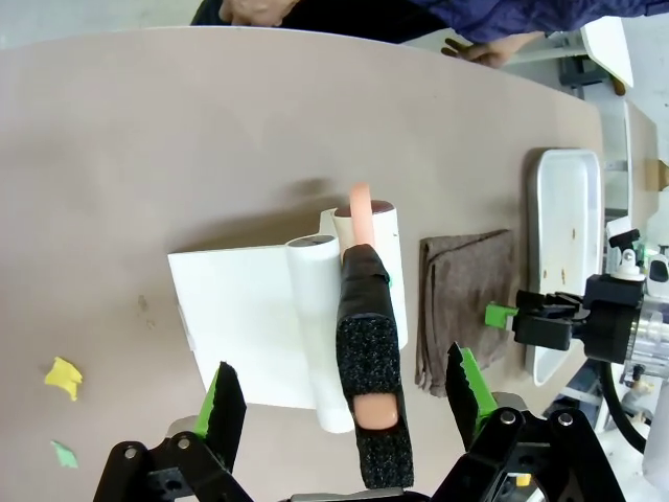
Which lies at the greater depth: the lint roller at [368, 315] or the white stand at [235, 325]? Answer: The white stand
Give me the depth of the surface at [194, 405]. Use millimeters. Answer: About 240 mm
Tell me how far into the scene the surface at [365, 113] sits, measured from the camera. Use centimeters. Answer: About 28.6 cm
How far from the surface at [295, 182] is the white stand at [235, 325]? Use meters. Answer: About 0.110 m
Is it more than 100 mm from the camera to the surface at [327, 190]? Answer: Yep
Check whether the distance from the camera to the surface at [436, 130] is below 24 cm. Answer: Nope
